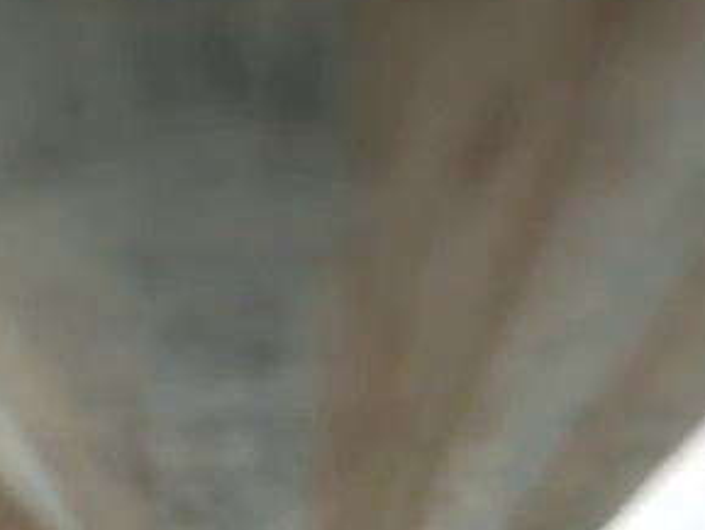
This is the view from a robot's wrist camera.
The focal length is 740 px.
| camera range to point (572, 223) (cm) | 4 |
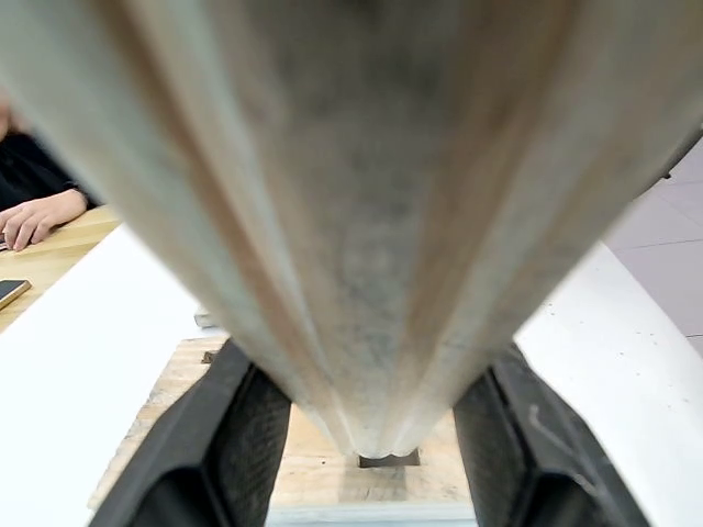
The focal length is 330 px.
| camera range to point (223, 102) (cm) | 4 |
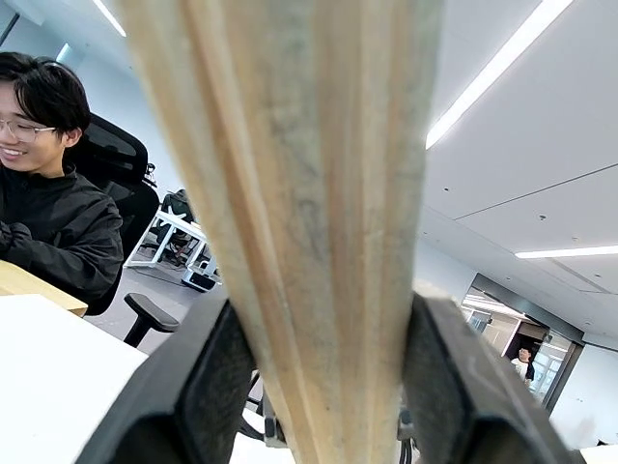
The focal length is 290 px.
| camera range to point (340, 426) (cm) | 9 |
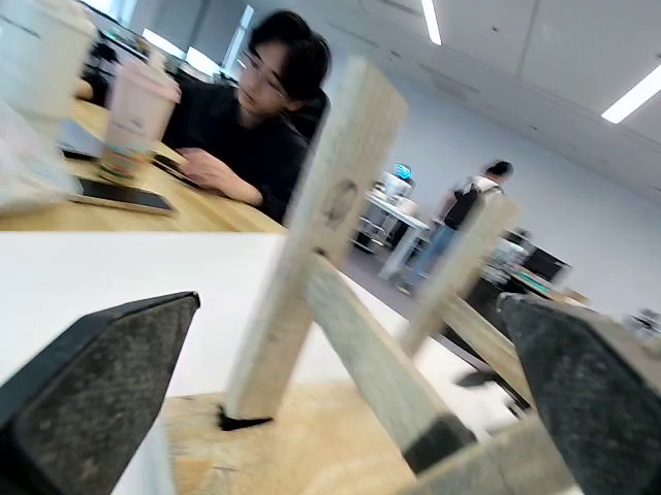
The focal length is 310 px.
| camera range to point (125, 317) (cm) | 7 |
